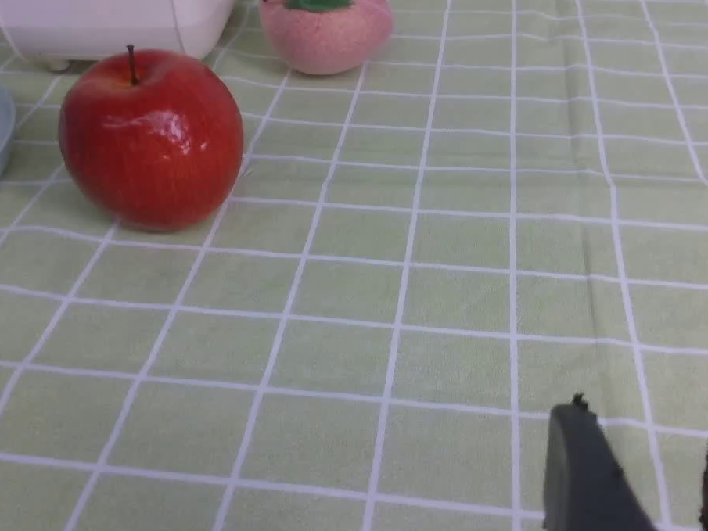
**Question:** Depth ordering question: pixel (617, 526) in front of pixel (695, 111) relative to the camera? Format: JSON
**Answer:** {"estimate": true}

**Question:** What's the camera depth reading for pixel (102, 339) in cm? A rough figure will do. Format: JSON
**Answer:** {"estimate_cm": 30}

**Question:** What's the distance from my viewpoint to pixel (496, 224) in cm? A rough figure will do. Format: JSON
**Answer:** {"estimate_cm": 34}

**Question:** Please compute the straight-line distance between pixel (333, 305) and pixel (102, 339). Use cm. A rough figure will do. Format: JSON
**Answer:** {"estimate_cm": 10}

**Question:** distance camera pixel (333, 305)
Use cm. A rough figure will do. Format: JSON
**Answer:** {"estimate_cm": 30}

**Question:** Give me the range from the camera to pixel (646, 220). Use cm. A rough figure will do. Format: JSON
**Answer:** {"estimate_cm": 33}

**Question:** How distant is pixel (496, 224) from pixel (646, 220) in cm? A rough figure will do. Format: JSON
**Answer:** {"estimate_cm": 7}

